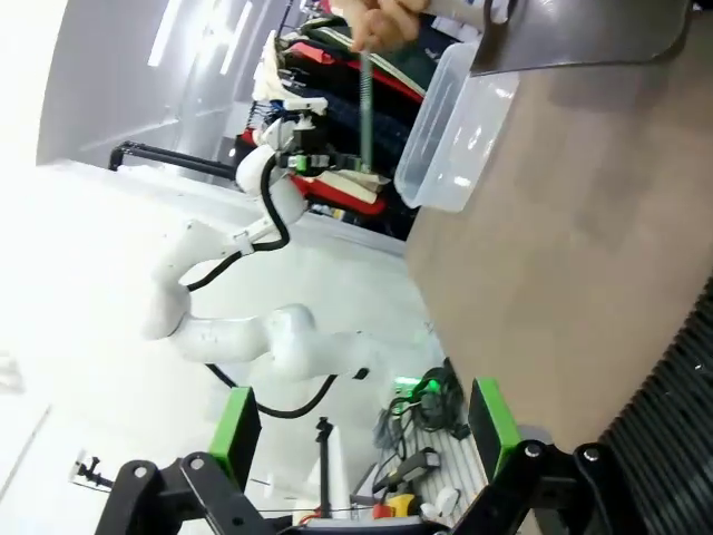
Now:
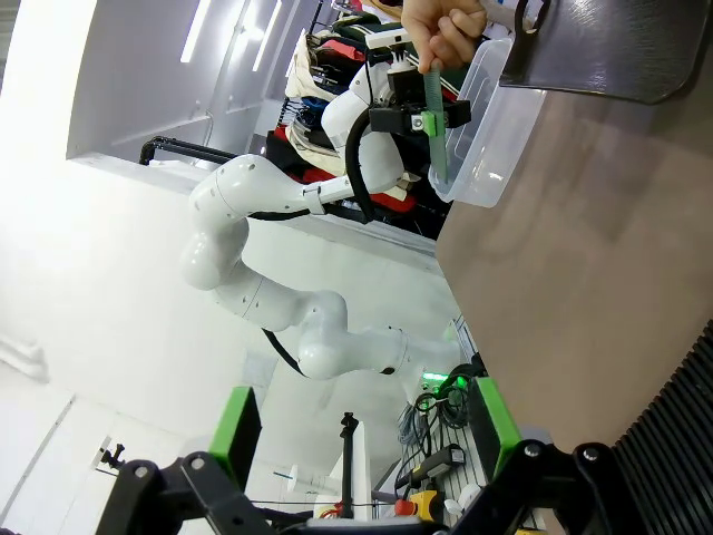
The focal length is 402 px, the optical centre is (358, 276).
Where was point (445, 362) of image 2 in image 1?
[417, 366]
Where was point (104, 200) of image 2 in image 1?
[72, 207]
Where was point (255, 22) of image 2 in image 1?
[224, 25]
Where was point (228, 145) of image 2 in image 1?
[197, 148]
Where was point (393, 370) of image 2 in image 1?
[366, 373]
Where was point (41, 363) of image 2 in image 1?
[16, 374]
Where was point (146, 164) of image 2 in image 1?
[115, 170]
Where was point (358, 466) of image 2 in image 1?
[334, 471]
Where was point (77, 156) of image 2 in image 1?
[46, 163]
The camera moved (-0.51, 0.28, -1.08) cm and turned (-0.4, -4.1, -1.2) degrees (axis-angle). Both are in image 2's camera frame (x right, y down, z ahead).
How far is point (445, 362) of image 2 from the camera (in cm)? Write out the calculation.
In image 1: (417, 366)
Lens distortion: small
Without the rotation = (417, 366) rotated by (0.4, 4.1, 1.2) degrees = (445, 366)
Disparity in y = 366 - 362 = 4 px, too small to triangulate
Estimated depth ≈ 93.8 cm
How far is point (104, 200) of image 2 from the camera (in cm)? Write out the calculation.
In image 1: (72, 207)
Lens distortion: too large to triangulate
Estimated depth ≈ 178.7 cm
